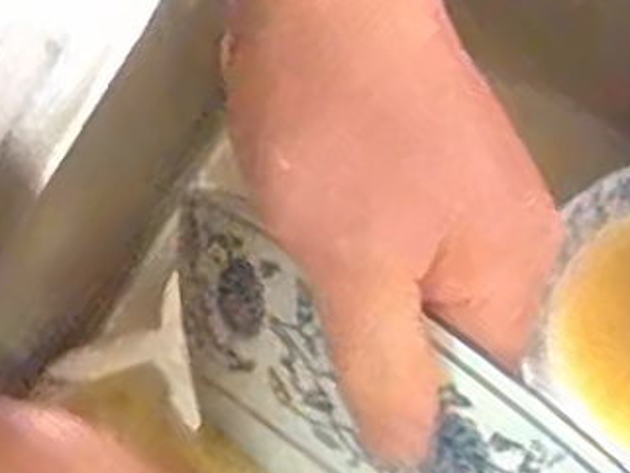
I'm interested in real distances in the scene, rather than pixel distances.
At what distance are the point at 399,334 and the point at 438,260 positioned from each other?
0.83 inches

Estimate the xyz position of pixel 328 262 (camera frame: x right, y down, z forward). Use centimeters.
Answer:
(0.3, 0.7, 30.7)

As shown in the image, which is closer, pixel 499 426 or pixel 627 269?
pixel 499 426

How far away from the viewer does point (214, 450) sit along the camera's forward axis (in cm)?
36.4

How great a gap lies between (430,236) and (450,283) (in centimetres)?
1.4

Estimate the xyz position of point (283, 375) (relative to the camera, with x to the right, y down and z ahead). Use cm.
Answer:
(-0.9, 4.0, 34.2)

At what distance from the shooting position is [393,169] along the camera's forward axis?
29.9cm

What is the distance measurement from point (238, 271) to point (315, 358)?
0.04 metres

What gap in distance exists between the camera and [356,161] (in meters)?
0.30

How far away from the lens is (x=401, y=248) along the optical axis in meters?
0.30

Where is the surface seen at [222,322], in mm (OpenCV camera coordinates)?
(-28, 26, 360)

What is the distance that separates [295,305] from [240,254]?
0.03 metres

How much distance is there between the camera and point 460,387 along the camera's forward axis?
31.5 cm

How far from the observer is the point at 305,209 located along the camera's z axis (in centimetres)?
30.6

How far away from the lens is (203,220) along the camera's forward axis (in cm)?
36.2

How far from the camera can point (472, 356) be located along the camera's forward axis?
312mm

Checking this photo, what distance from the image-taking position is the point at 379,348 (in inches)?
12.13

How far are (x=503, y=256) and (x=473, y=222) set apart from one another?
0.43 inches

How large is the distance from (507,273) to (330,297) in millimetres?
44

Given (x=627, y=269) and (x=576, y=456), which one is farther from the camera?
(x=627, y=269)
